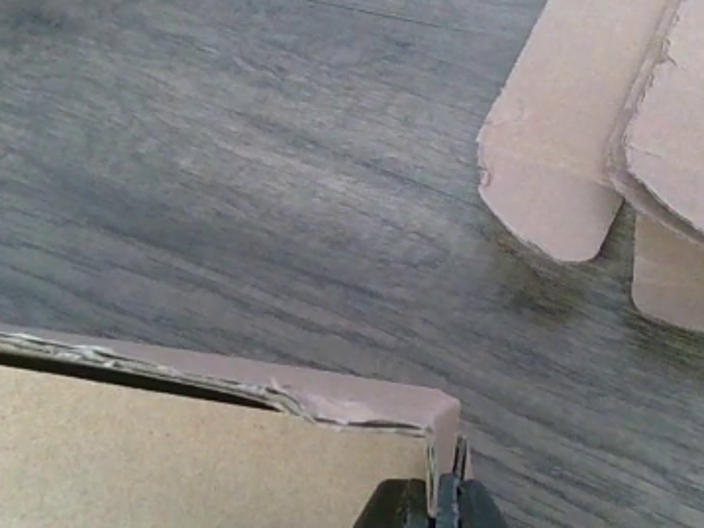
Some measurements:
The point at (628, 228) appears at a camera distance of 0.261 m.
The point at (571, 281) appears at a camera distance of 0.255 m.
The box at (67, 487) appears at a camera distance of 0.109 m.
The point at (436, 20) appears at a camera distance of 0.329 m.
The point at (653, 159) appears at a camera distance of 0.255 m.
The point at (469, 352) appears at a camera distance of 0.249 m.
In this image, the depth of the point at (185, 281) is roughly 0.281 m.
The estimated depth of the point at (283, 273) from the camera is 0.276 m.
